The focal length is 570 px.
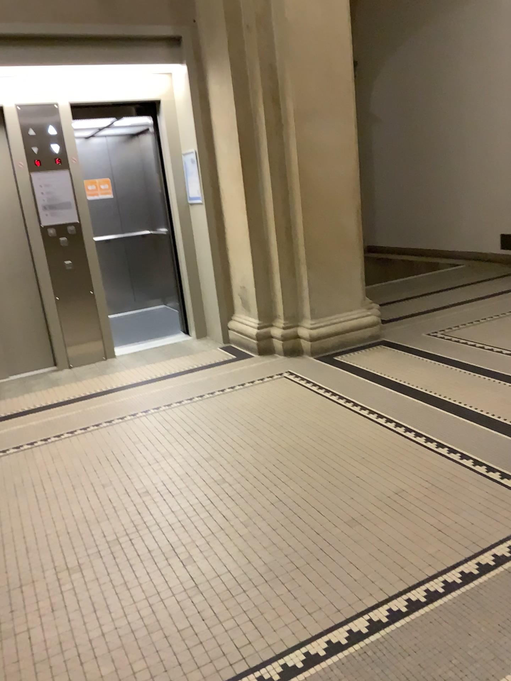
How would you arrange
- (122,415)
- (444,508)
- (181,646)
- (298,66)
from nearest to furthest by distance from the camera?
(181,646) → (444,508) → (122,415) → (298,66)

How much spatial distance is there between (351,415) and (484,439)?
77 cm

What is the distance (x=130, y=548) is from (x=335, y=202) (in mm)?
3188

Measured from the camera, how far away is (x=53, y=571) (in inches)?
87.8

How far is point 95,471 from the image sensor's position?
9.97 ft

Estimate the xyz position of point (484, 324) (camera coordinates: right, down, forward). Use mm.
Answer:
(1939, -71, 4773)

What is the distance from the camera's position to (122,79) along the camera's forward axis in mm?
4777

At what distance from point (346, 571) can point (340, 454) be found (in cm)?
91

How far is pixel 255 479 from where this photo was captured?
2.78 m

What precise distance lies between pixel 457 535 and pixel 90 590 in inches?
55.0

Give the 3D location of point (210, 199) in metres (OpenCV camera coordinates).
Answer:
(-0.39, -1.17, 4.97)

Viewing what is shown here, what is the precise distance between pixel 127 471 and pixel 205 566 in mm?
987

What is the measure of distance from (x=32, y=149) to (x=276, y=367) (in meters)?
2.68

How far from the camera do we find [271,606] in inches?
75.4

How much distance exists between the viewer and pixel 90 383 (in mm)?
4500

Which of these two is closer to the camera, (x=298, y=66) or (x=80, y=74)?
(x=298, y=66)

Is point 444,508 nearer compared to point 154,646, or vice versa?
point 154,646

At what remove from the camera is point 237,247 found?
15.9 feet

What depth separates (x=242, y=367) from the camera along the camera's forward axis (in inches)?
174

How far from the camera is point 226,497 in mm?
2631

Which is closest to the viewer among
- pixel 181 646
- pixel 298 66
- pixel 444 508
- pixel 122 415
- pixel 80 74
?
pixel 181 646

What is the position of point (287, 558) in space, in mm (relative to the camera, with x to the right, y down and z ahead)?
(126, 858, 2152)

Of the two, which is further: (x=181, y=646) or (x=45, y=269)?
(x=45, y=269)
